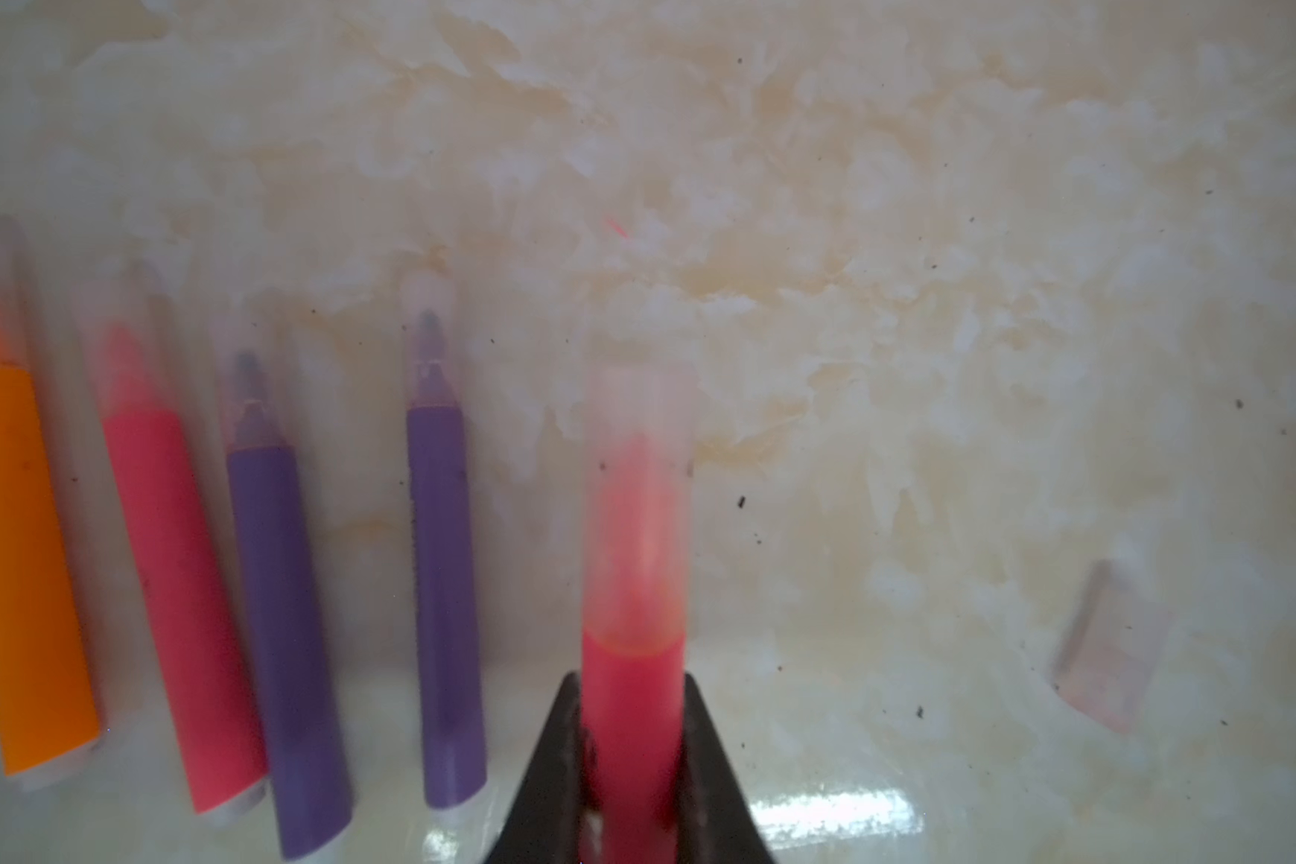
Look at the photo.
1. Could you tell me the width of the purple pen at column 447, row 632?
1.4 centimetres
2. Depth-wise, which is further back, the purple pen at column 447, row 632 or the pink pen at column 631, row 760?
Options: the pink pen | the purple pen
the purple pen
3. Distance of the orange pen at column 35, row 657 from the lens?
Options: 2.6 centimetres | 12.2 centimetres | 5.6 centimetres | 1.2 centimetres
12.2 centimetres
